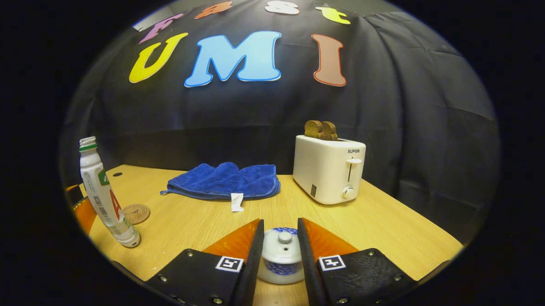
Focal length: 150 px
**Question:** the camera and pixel (268, 56) less than 20 cm apart? Yes or no?
**Answer:** no

**Question:** Please report the distance between the lens and pixel (289, 151). In centimetres, please.
**Answer:** The z-distance from the camera to pixel (289, 151) is 52.0 cm.

**Question:** Seen from the camera, which is farther off, pixel (278, 204) or pixel (341, 57)?
**Answer:** From the camera's viewpoint, the farther of pixel (278, 204) and pixel (341, 57) is pixel (341, 57).

**Question:** I'd like the distance from the camera to pixel (200, 138). In centimetres, please.
**Answer:** Pixel (200, 138) has a depth from the camera of 48.2 cm.

**Question:** Can you estimate how far pixel (200, 138) is from pixel (388, 173) in centimetres?
**Answer:** Taking depth into account, pixel (388, 173) and pixel (200, 138) are 73.5 cm apart.

**Question:** What distance separates pixel (381, 110) from pixel (289, 151) in centimetres?
**Answer:** Pixel (381, 110) and pixel (289, 151) are 43.5 cm apart.

**Question:** How far away from the viewer does pixel (381, 110) sit in centimetres?
**Answer:** From the viewpoint of this photo, pixel (381, 110) is 45.1 cm away.

